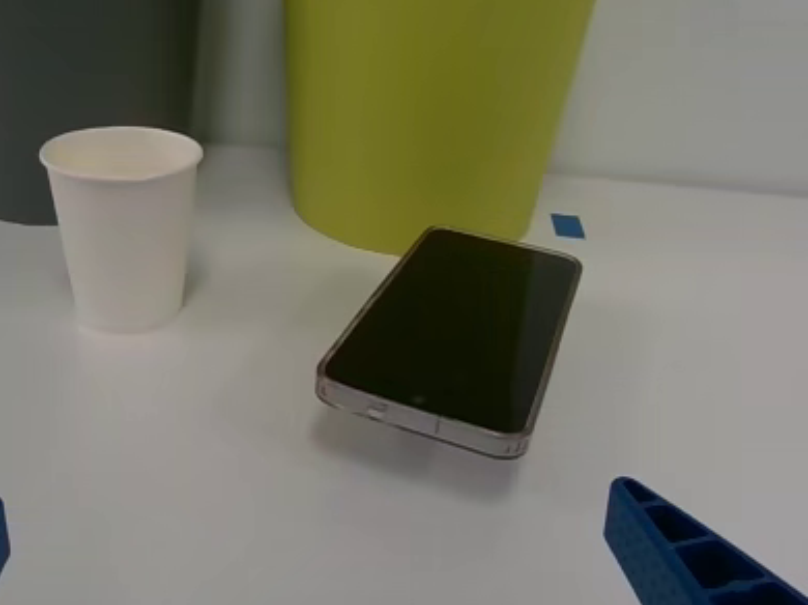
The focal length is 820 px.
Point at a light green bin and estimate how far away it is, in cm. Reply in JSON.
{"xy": [440, 9], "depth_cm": 40.5}
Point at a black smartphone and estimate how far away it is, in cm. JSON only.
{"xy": [467, 340], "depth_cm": 32.5}
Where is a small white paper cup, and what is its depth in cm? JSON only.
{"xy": [125, 216], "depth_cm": 35.0}
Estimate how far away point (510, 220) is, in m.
0.498
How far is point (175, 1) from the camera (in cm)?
46.6
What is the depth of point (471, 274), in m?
0.378
